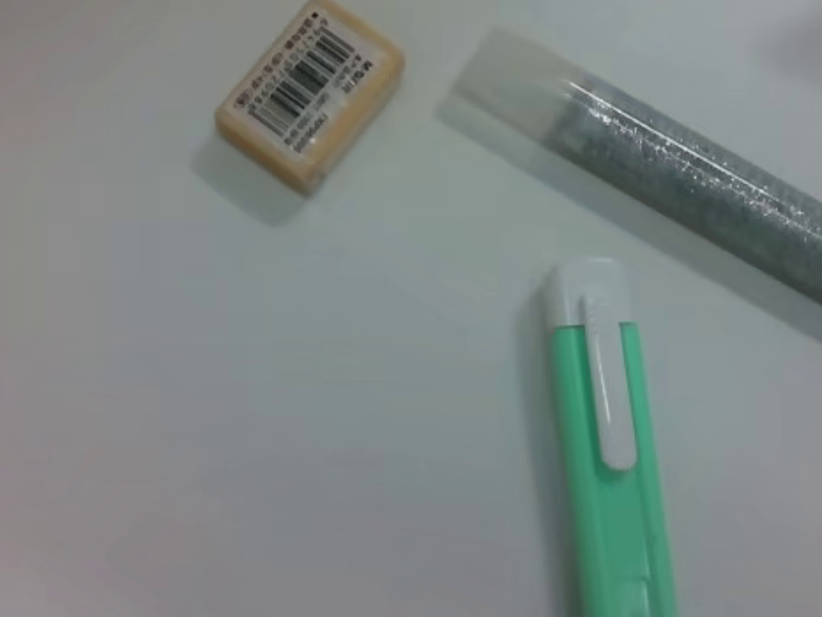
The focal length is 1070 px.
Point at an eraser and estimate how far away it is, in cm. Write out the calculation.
Pixel: (304, 103)
Opposite edges: (257, 160), (367, 24)
Apparent span = √((367 − 257)² + (160 − 24)²) = 175 px
Physical span ≈ 3.4 cm
Distance = focal length × physical span / apparent span = 1070 × 3.4 / 175 = 20.8 cm
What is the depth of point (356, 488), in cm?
19.5
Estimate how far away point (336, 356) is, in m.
0.202
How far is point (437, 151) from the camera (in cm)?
21.4
